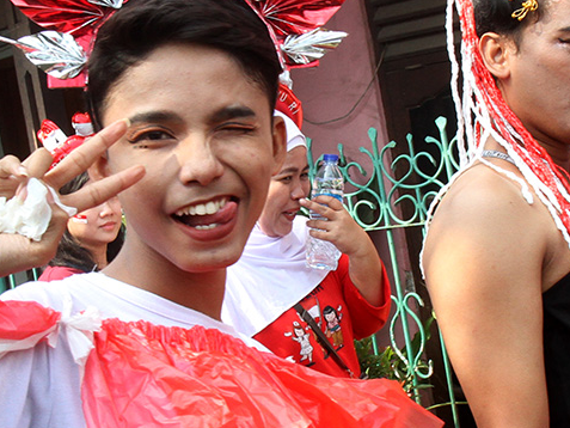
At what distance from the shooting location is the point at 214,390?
140 cm

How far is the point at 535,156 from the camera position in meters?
2.06

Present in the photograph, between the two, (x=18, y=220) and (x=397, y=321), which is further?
(x=397, y=321)

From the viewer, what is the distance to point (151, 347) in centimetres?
145

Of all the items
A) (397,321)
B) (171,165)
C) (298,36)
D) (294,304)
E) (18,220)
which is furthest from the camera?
(397,321)

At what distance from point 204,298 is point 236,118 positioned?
11.4 inches

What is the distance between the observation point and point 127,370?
4.60 feet

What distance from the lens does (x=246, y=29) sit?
61.7 inches

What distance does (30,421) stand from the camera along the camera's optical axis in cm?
136

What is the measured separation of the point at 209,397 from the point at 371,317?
1.79 meters

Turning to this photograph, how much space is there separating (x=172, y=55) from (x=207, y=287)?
1.18 feet

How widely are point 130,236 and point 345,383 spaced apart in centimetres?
38

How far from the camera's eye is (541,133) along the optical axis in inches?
83.8

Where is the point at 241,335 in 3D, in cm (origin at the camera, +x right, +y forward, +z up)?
(-7, 166, -18)

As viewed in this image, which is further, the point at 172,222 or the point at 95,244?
the point at 95,244

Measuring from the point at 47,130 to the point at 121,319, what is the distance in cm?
281

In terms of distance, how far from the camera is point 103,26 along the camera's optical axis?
1566 millimetres

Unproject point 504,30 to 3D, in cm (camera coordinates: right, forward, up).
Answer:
(42, 215, 36)

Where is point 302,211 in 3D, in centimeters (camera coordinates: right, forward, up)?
(5, 313, 1)

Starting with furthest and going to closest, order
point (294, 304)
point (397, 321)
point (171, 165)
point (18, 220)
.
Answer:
point (397, 321) → point (294, 304) → point (171, 165) → point (18, 220)

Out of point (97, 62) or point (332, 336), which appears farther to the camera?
point (332, 336)

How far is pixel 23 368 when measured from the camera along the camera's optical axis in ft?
4.40

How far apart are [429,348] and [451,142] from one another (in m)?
1.19
